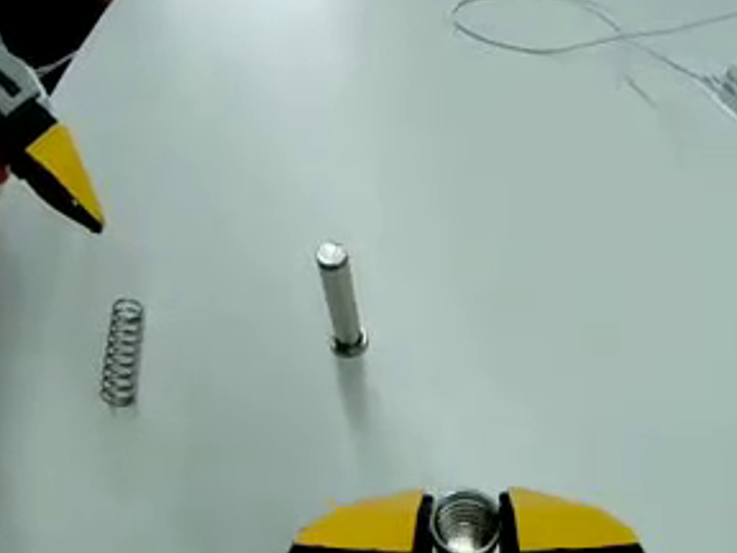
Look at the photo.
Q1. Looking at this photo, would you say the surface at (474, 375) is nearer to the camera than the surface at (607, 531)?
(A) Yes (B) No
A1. B

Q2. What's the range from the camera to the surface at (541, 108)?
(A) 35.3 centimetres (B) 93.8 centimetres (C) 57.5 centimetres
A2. A

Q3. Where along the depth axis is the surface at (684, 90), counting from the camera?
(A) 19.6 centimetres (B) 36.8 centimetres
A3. B

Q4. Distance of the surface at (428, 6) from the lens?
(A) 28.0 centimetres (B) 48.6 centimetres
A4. B

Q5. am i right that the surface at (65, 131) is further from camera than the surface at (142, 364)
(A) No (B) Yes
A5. A

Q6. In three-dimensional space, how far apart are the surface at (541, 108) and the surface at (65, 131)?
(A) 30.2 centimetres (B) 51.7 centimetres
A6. A

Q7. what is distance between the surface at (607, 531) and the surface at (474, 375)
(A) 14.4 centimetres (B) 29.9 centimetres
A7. A

